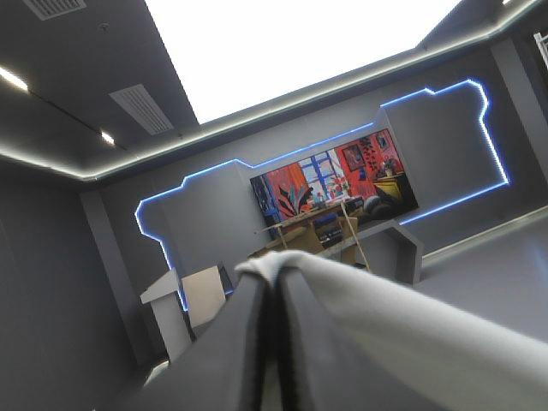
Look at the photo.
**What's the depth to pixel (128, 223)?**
605.8 centimeters.

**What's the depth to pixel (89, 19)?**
235.9 centimeters.

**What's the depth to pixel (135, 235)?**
602.1 centimeters.

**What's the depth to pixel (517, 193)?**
536.9 centimeters.

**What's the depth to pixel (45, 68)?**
275.7 centimeters.

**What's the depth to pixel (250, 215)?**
571.7 centimeters.

